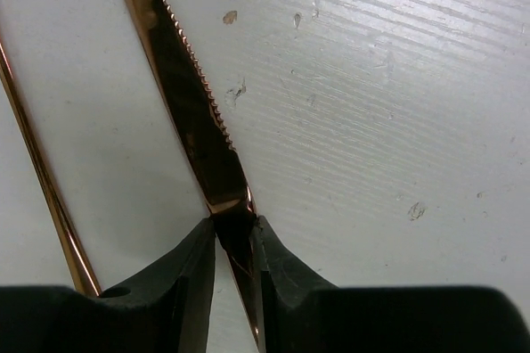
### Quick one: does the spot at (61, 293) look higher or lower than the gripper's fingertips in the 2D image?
lower

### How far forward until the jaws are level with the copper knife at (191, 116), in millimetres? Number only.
24

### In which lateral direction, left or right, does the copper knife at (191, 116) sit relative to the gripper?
left

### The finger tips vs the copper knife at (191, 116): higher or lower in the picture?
lower

